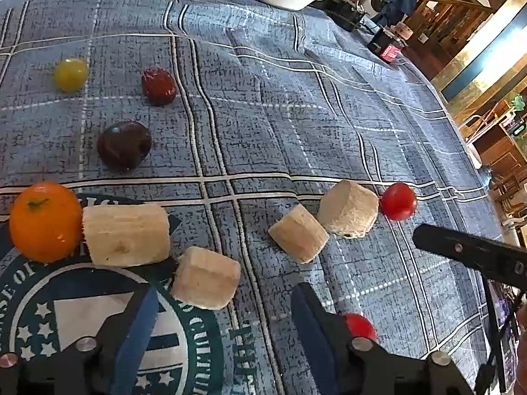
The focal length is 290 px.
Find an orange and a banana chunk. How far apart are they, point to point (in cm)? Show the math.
Orange: at (45, 219), depth ≈ 9.8 cm
Banana chunk: at (206, 277), depth ≈ 11.7 cm
Gap across the image ≈ 6.9 cm
Depth gap = 11.7 − 9.8 = 1.9 cm
Total distance = √(gap across the image² + depth gap²) = √(6.9² + 1.9²) = 7.2 cm
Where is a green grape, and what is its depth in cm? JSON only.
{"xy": [71, 75], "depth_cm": 14.9}
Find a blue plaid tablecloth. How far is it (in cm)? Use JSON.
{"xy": [283, 121], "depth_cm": 21.4}
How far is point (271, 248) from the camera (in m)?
0.16
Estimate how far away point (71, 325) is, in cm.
10.8
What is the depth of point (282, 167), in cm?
18.9
